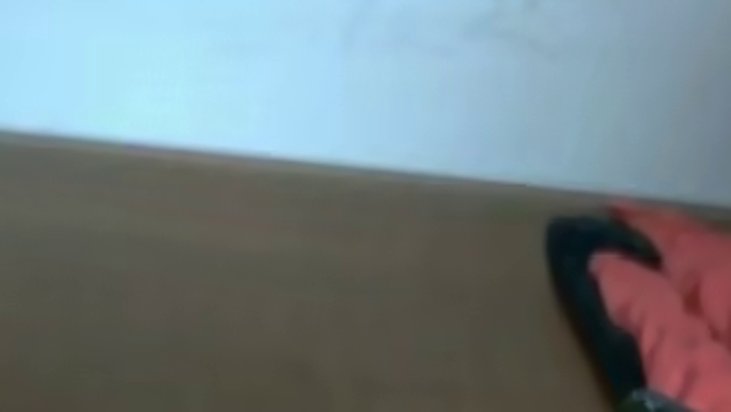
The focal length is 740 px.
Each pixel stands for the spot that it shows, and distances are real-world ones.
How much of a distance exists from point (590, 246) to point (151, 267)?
311mm

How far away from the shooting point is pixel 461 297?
509mm

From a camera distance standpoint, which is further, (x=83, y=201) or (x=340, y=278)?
(x=83, y=201)

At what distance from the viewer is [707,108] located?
0.642 meters

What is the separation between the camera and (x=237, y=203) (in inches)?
22.70

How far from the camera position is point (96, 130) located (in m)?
0.636

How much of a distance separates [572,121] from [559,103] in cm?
2.1

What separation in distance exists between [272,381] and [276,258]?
0.398 feet

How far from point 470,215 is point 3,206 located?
364 mm

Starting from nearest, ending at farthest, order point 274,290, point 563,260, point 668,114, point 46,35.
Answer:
1. point 274,290
2. point 563,260
3. point 46,35
4. point 668,114

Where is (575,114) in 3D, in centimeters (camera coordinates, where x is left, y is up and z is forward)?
(-17.2, 7.7, 64.2)

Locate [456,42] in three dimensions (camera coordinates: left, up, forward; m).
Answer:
(-0.072, 0.134, 0.609)

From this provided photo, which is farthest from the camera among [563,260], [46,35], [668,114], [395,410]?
[668,114]

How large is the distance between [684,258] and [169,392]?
370 millimetres

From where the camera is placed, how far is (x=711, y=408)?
1.293 ft

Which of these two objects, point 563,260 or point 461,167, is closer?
point 563,260

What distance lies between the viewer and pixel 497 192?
2.135ft

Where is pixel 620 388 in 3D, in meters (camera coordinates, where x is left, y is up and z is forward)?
(-0.138, -0.099, 0.435)

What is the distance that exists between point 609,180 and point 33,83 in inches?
20.09

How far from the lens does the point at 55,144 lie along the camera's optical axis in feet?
2.044

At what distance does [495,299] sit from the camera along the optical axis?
1.678 ft

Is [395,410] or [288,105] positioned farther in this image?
[288,105]

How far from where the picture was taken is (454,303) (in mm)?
499
